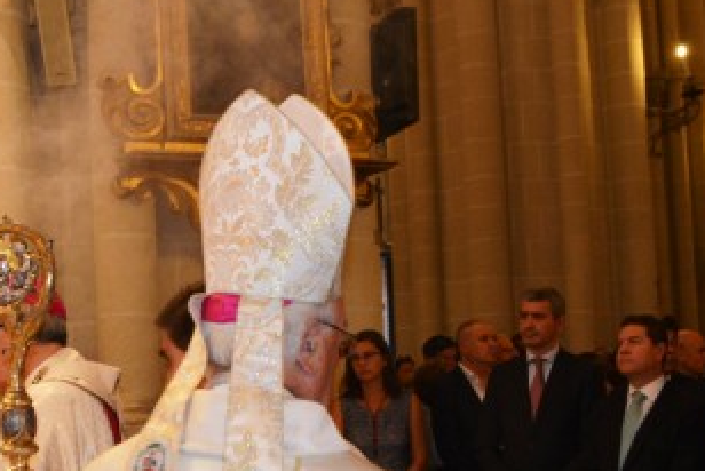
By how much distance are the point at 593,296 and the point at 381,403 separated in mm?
6023

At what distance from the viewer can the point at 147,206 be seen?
6662 mm

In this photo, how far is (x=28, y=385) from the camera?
408 cm

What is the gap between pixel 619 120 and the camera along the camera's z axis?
1482 centimetres

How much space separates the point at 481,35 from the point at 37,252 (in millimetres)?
10040

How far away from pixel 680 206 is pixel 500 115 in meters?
6.70

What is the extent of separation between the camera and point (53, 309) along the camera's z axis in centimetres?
422

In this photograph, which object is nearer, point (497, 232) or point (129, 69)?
point (129, 69)

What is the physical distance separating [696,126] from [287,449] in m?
19.2

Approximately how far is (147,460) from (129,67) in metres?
4.44

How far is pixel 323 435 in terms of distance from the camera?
2.35 m

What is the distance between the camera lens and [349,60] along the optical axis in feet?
24.2

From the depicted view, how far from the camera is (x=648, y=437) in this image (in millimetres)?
5835

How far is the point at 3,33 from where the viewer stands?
6480mm

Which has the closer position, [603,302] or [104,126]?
[104,126]

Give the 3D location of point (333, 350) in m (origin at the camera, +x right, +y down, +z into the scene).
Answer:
(-0.03, 0.20, 2.44)

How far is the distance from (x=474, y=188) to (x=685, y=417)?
7.04 m

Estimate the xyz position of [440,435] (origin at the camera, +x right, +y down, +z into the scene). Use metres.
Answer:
(0.44, 1.00, 7.11)

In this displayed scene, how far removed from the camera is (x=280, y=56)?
680 cm

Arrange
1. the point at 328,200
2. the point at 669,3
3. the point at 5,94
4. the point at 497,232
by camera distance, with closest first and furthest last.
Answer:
1. the point at 328,200
2. the point at 5,94
3. the point at 497,232
4. the point at 669,3

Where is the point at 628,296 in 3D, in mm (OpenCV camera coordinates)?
(2731, 605, 14344)

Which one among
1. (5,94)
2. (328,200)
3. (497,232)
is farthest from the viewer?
(497,232)

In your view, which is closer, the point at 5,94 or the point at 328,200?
the point at 328,200
